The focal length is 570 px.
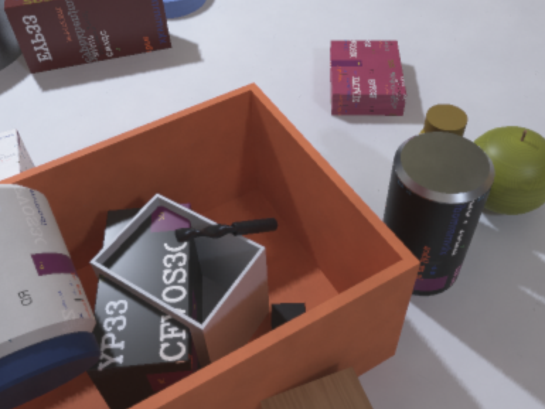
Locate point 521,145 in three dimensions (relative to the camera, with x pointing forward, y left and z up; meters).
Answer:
(0.464, -0.201, 0.048)

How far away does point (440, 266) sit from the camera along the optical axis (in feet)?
1.391

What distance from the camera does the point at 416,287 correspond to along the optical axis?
0.447 m

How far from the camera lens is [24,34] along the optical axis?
2.051ft

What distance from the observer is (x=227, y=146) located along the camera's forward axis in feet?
1.555

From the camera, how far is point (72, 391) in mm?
415

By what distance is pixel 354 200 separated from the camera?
0.369m

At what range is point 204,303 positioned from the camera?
45.4 cm

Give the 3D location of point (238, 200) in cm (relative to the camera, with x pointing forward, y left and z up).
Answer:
(52.5, 3.1, 0.4)

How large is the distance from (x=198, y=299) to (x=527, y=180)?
0.273m

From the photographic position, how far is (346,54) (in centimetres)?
62.0

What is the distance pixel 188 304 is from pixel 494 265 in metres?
0.258

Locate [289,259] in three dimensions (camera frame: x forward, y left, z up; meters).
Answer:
(0.482, -0.014, -0.046)

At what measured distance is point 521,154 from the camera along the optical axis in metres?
0.460
